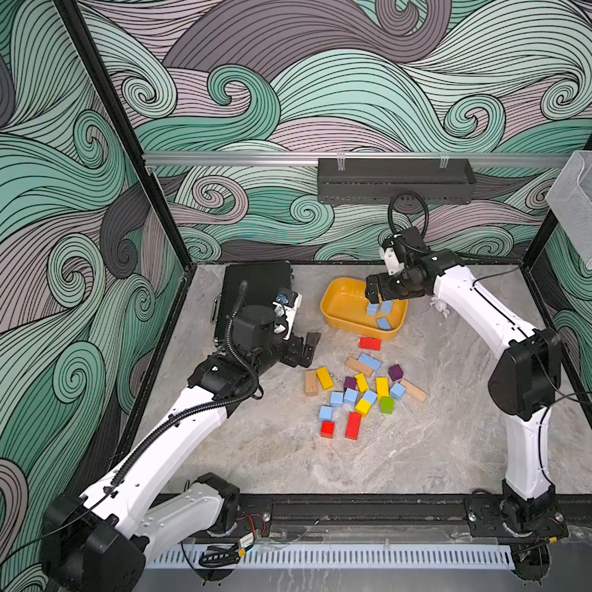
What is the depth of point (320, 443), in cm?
85.0
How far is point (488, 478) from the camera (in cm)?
80.0
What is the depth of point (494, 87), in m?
0.860
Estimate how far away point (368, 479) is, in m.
0.799
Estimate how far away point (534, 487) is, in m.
0.624
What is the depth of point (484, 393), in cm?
93.8
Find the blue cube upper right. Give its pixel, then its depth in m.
(398, 390), 0.913 m
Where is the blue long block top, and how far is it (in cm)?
(370, 361), 98.0 cm
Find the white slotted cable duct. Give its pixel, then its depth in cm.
(415, 557), 70.6 cm
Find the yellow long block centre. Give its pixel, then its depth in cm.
(382, 387), 93.3 cm
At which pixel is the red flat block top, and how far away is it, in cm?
(365, 344), 103.9 cm
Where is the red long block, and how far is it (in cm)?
(352, 425), 87.5 cm
